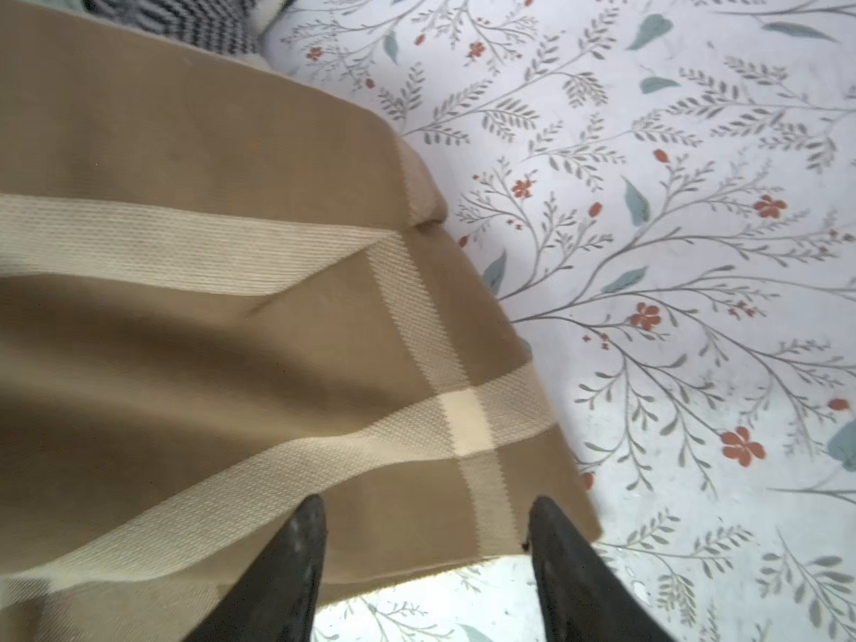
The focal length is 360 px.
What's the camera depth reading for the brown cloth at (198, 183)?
~0.149 m
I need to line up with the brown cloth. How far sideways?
0.097 m to the left
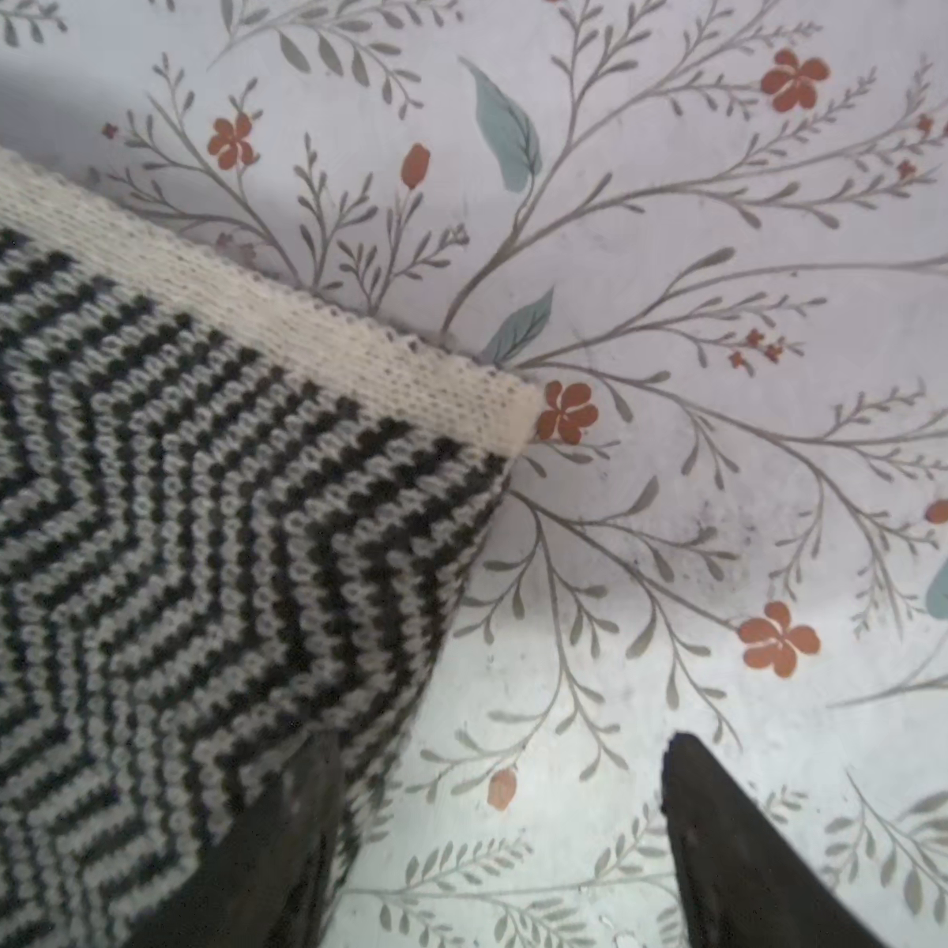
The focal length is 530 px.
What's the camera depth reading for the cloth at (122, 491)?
~0.132 m
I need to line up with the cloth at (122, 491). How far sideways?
0.096 m to the left
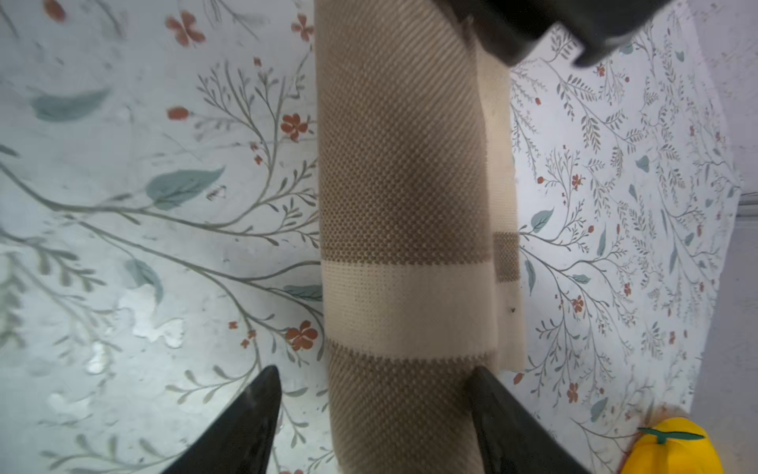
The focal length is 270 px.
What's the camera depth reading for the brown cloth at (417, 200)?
~0.090 m
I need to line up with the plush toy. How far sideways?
0.306 m to the right
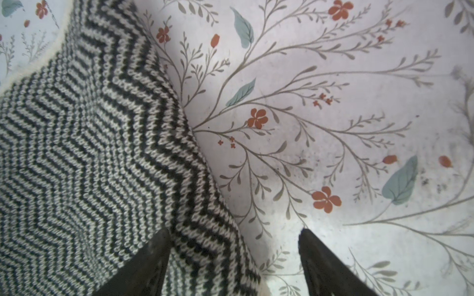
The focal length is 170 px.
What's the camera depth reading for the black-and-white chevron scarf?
~0.129 m
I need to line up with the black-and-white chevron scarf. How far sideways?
0.102 m to the left
